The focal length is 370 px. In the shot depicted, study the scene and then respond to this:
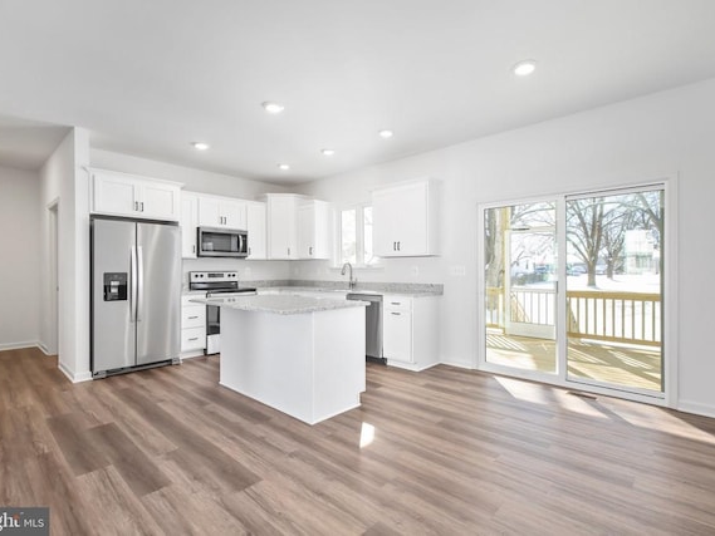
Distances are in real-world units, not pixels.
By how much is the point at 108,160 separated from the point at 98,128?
3.18 ft

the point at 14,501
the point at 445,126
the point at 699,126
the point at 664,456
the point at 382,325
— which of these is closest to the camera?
the point at 14,501

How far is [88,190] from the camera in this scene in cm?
420

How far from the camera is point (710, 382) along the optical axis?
2975 mm

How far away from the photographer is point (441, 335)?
4.75 metres

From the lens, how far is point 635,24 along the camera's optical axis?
7.44 feet

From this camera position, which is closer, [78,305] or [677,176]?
[677,176]

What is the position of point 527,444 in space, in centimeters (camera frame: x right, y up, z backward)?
(117, -122, -254)

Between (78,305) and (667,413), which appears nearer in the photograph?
(667,413)

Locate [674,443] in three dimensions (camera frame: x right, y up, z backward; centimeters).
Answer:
(218, -121, -253)

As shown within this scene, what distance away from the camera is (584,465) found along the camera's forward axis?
2.27m

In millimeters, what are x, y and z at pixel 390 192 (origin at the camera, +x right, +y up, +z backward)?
(440, 998, -4946)

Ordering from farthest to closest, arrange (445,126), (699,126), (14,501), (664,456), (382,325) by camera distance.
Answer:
1. (382,325)
2. (445,126)
3. (699,126)
4. (664,456)
5. (14,501)

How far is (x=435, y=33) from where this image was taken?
2380mm

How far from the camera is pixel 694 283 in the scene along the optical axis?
304 cm

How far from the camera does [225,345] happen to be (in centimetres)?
390

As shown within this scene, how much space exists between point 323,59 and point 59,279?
4277mm

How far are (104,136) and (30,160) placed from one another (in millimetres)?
1888

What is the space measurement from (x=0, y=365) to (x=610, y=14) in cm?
700

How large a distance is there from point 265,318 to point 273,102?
1950 millimetres

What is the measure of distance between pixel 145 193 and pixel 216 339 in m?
2.12

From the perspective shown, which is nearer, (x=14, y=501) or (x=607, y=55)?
(x=14, y=501)

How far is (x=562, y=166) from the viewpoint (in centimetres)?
374
